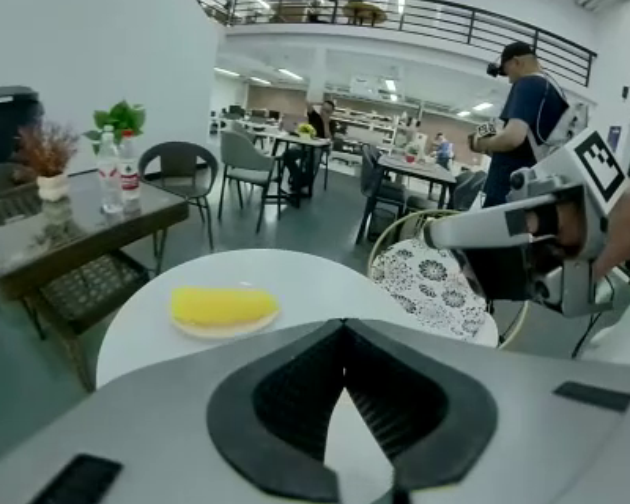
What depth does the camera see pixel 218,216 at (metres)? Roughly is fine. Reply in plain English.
The camera sees pixel 218,216 at a depth of 2.15 m.
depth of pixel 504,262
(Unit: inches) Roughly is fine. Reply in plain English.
Pixel 504,262 sits 7 in from the camera.
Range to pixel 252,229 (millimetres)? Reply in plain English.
The camera is separated from pixel 252,229 by 2098 mm.
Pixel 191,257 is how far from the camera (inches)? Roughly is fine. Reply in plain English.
The range from the camera to pixel 191,257 is 63 in.
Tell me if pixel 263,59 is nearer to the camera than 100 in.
nope
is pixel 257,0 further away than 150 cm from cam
yep
